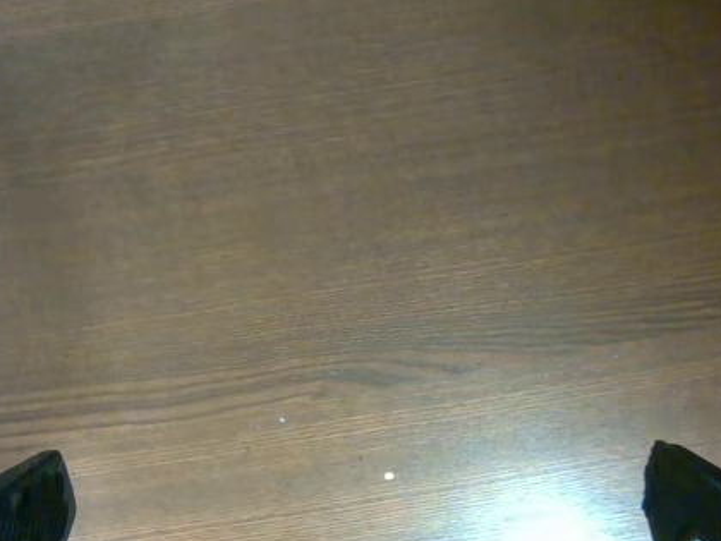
So how far away from us is point [215, 57] in this picture?
A) 381 mm
B) 753 mm
C) 1490 mm
D) 2948 mm

A

For this image, is point [708, 78] less than 530 mm away from the camera?
A) Yes
B) No

A

Are the camera and point [641, 287] separated by more than 600 mm?
A) No
B) Yes

A

